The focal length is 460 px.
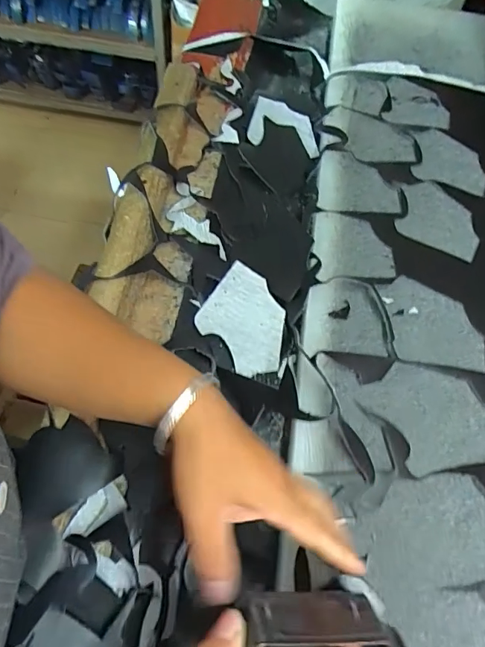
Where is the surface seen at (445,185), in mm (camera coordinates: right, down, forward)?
(277, -188, 627)

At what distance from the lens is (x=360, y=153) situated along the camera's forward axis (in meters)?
0.642

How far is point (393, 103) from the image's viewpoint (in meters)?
0.707

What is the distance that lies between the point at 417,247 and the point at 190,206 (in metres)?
0.298

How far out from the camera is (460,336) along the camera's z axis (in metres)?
0.511

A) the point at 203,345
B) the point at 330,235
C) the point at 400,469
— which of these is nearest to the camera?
the point at 400,469

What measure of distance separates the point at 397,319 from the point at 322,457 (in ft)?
0.595

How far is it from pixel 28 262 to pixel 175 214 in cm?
25.3

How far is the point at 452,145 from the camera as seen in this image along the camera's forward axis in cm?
66.4

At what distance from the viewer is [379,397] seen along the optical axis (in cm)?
46.5

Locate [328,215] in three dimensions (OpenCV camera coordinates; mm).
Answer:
(108, -136, 581)

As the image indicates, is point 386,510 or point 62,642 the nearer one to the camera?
point 62,642

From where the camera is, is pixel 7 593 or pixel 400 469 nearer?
pixel 7 593

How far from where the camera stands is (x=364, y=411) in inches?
18.04

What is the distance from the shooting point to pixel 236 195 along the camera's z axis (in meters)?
0.612

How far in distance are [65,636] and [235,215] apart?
47.2 cm

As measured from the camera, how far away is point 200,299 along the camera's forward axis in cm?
52.6

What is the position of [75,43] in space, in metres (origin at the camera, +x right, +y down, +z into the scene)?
(-0.560, -0.938, 1.540)

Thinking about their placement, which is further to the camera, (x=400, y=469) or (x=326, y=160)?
(x=326, y=160)

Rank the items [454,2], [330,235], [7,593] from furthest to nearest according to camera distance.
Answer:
1. [454,2]
2. [330,235]
3. [7,593]

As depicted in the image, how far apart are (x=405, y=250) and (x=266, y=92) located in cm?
33.9

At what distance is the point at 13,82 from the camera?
171.7 centimetres

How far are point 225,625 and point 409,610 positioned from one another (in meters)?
0.208
